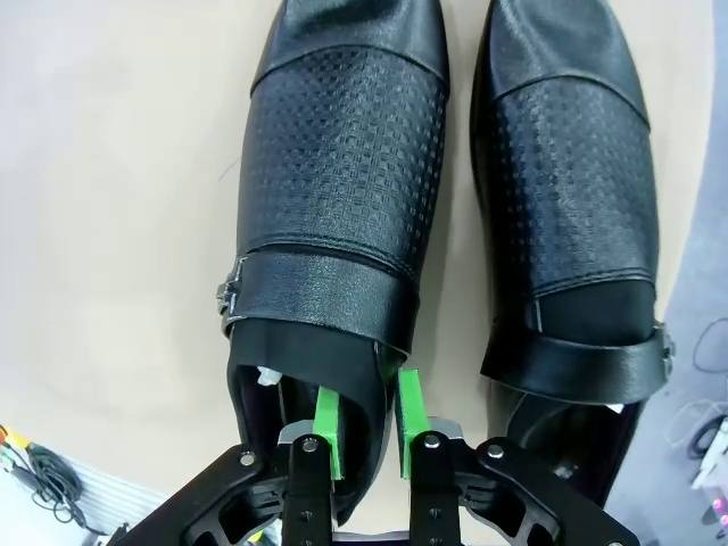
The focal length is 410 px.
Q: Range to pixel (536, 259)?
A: About 138 mm.
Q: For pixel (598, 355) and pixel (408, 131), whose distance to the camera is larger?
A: Pixel (408, 131) is further.
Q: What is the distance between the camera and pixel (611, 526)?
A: 65 mm or so.
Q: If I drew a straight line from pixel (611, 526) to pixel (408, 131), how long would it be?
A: Approximately 134 mm.
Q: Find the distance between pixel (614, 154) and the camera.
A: Looks like 127 mm.
